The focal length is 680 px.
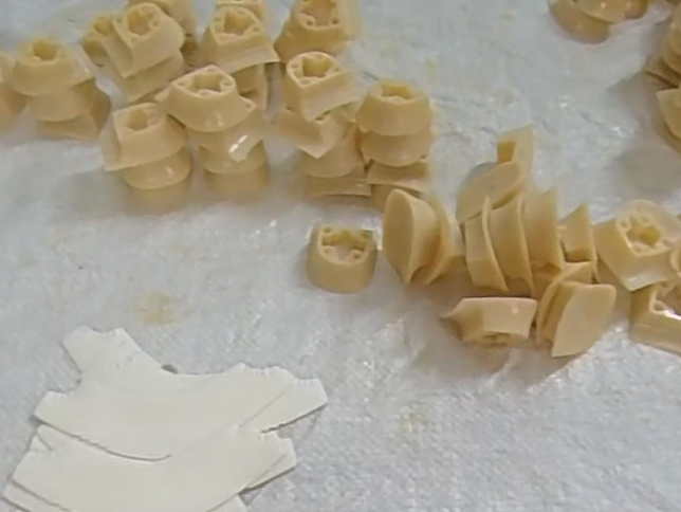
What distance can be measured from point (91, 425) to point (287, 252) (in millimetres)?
140

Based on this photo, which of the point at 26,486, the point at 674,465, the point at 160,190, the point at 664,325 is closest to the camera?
the point at 26,486

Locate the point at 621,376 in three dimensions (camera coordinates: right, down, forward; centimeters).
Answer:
(14.8, 6.3, 35.9)

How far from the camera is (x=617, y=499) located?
32.2 centimetres

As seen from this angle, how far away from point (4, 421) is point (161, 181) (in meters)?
0.153

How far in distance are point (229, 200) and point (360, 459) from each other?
175mm

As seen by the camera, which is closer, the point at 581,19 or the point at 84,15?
the point at 84,15

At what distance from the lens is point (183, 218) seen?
403 mm

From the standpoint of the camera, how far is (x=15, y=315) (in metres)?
0.356

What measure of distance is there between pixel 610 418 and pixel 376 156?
19.3 centimetres

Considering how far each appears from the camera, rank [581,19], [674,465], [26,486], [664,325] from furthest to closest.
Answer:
[581,19], [664,325], [674,465], [26,486]

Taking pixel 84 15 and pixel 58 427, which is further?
pixel 84 15

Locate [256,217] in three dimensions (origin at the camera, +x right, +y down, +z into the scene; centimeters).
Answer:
(-5.0, -2.3, 40.6)

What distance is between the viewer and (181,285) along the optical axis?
375 mm

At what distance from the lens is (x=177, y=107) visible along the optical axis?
0.381m

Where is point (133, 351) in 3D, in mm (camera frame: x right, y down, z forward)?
(-105, 49, 347)

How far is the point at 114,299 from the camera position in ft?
1.197

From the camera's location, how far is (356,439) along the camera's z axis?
330 millimetres

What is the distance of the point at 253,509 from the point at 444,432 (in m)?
0.099

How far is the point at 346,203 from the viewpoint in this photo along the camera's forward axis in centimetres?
41.3

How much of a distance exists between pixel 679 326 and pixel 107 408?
30.1cm

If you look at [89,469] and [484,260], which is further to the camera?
[484,260]

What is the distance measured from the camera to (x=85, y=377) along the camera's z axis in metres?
0.339
